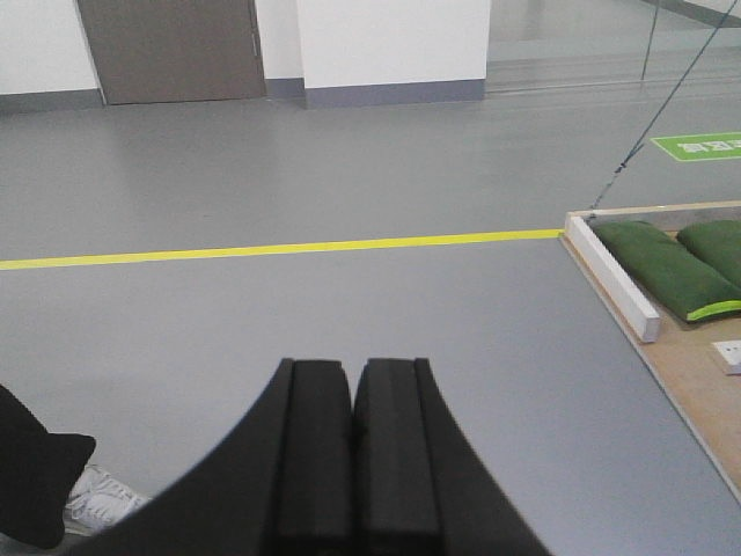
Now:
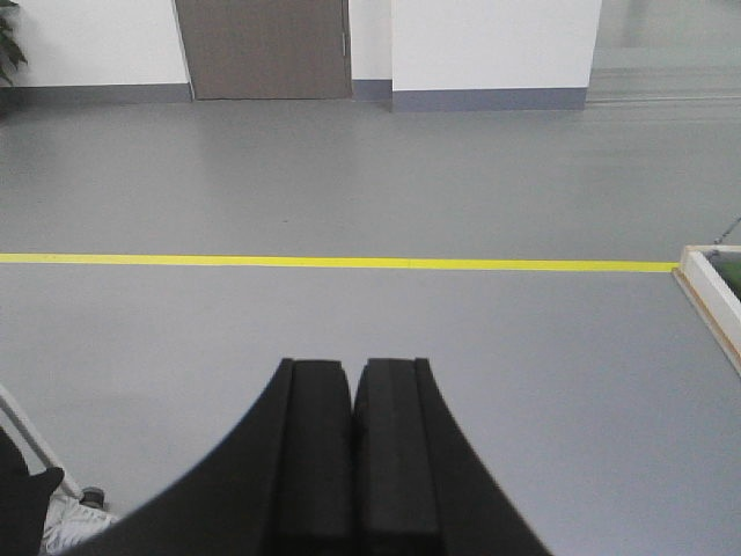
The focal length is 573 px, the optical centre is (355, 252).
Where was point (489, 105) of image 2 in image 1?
[397, 99]
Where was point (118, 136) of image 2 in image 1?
[27, 144]
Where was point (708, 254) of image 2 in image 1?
[586, 218]
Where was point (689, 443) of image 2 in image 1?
[571, 377]
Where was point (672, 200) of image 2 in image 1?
[560, 176]
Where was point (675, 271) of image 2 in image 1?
[561, 236]
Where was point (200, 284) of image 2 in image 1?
[121, 281]
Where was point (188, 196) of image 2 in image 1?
[104, 199]
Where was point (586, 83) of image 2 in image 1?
[483, 75]
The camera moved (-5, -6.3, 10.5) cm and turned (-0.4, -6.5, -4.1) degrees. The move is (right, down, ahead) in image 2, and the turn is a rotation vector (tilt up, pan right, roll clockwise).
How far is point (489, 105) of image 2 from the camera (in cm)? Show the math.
Same point in image 1: (397, 99)
Lens distortion: small
Corrected for the turn = (397, 99) rotated by (0.4, 6.5, 4.1) degrees = (475, 98)
Shift in x = 475 - 489 = -14 px
Pixels from centre = 475 - 355 = 120 px
Depth = (focal length * move right - pixels from centre * move ahead) / shift = (573 * (-5) - 120 * 10.5) / (-14) = (-2865 - 1260) / (-14) = -4125 / (-14) = 294.6 cm
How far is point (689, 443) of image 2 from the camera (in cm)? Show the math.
Same point in image 1: (571, 377)
Lens distortion: small
Corrected for the turn = (571, 377) rotated by (0.4, 6.5, 4.1) degrees = (638, 397)
Shift in x = 638 - 689 = -51 px
Pixels from centre = 638 - 355 = 283 px
Depth = (focal length * move right - pixels from centre * move ahead) / shift = (573 * (-5) - 283 * 10.5) / (-51) = (-2865 - 2971.5) / (-51) = -5836.5 / (-51) = 114.4 cm
